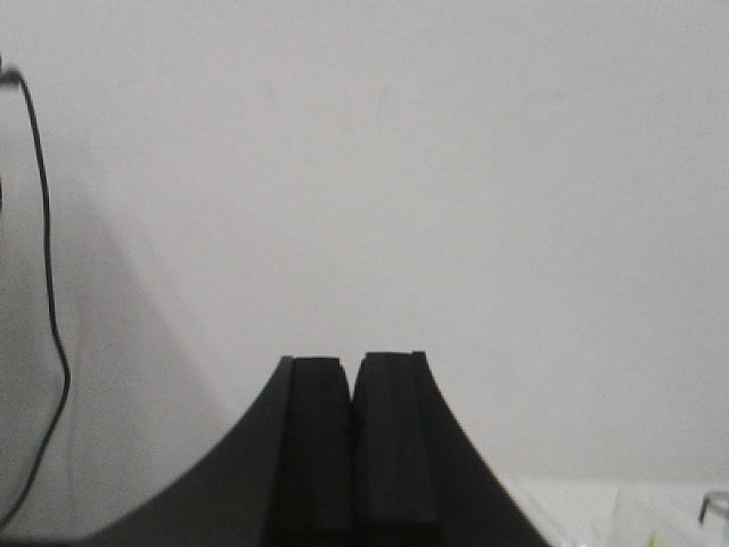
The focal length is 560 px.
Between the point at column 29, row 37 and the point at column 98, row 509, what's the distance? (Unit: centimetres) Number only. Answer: 67.6
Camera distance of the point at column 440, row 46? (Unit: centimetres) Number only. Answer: 83.9
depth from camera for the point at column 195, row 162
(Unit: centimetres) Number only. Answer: 81.6
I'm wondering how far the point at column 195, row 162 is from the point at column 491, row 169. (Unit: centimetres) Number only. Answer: 43.8
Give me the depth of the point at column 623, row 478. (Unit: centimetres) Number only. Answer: 84.2
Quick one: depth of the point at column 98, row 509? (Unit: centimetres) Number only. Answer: 79.1
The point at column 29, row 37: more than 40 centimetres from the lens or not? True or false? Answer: True.
